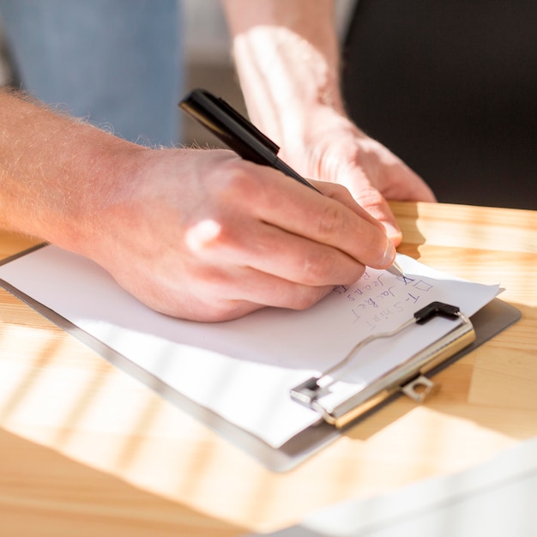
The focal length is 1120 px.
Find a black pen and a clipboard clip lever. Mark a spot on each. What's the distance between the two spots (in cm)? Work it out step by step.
Black pen: pixel (241, 135), depth ≈ 54.0 cm
Clipboard clip lever: pixel (393, 377), depth ≈ 50.3 cm
Gap across the image ≈ 13.2 cm
Depth gap = 54.0 − 50.3 = 3.7 cm
Total distance = √(gap across the image² + depth gap²) = √(13.2² + 3.7²) = 13.7 cm
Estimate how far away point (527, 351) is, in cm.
53.3
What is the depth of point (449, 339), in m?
0.53
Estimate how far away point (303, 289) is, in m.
0.55
